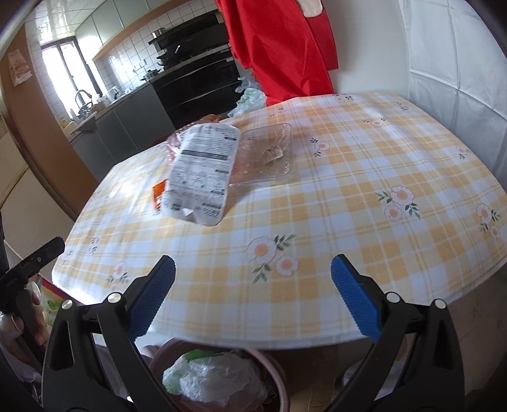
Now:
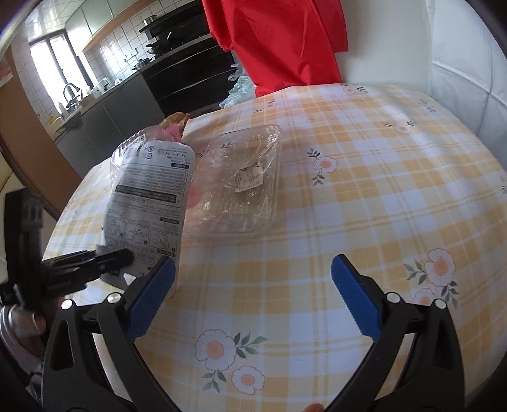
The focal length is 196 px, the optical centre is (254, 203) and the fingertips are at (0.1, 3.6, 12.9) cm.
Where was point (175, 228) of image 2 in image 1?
[226, 176]
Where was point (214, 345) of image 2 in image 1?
[261, 246]
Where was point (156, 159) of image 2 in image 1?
[214, 134]
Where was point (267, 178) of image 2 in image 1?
[285, 153]
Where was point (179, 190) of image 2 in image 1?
[230, 153]
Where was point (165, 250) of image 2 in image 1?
[216, 191]
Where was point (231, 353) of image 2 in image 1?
[273, 249]
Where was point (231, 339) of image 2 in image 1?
[272, 240]
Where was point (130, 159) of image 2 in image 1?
[194, 134]
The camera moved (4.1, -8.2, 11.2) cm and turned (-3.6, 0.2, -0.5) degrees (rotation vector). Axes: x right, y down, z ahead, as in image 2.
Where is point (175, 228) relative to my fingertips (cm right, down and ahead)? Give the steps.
Same point in image 1: (226, 176)
Lens distortion: small
Without the rotation = (226, 176) rotated by (3.6, -0.2, 0.5) degrees = (225, 163)
Shift in y = 163 − 228 = -65 px
Pixels from centre = 163 − 203 = -40 px
Depth = (focal length × move down − pixels from centre × move ahead) ÷ shift = (196 × (-8.2) − (-40) × 11.2) ÷ (-65) = (-1607.2 − (-448)) ÷ (-65) = -1159.2 ÷ (-65) = 17.8 cm
Right of the camera ≈ -7.6 cm
Down from the camera ≈ 2.4 cm
Offset = (right, down, depth) − fingertips = (-7.6, 2.4, 17.8) − (0.1, 3.6, 12.9) = (-7.7, -1.2, 4.9) cm
Between the fingers? no
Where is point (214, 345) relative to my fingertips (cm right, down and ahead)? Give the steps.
Same point in image 1: (261, 246)
Lens distortion: too large to triangulate
Estimated depth ≈ 13.2 cm
Right of the camera ≈ -3.4 cm
Down from the camera ≈ 12.1 cm
Offset = (right, down, depth) − fingertips = (-3.4, 12.1, 13.2) − (0.1, 3.6, 12.9) = (-3.5, 8.5, 0.3) cm
Between the fingers? no
